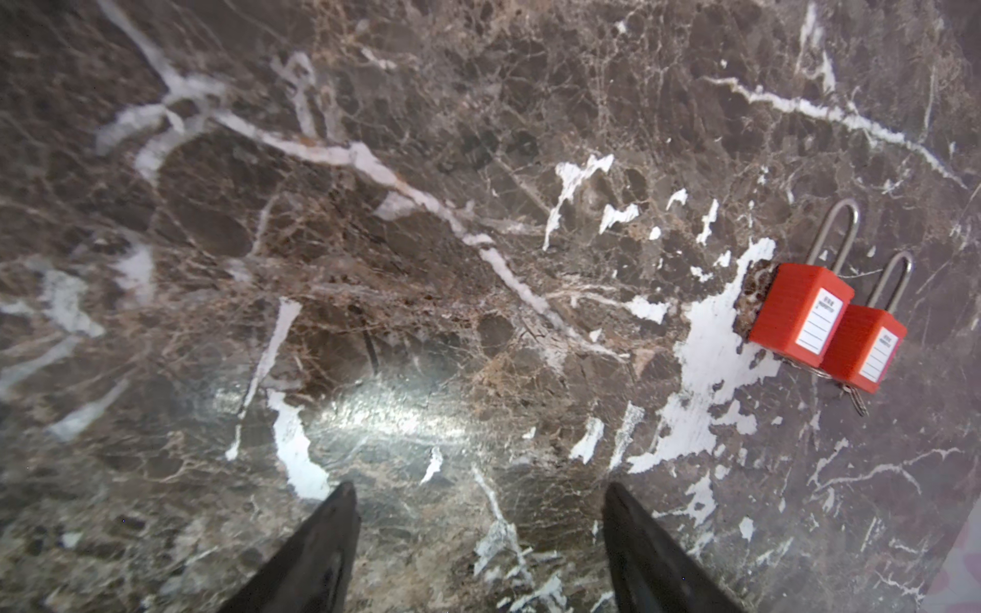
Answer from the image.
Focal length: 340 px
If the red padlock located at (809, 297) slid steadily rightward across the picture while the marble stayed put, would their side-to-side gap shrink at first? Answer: No
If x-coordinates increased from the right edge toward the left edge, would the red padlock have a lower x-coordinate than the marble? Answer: Yes
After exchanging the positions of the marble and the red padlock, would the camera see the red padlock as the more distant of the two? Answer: No
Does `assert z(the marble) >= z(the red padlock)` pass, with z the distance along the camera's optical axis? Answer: No
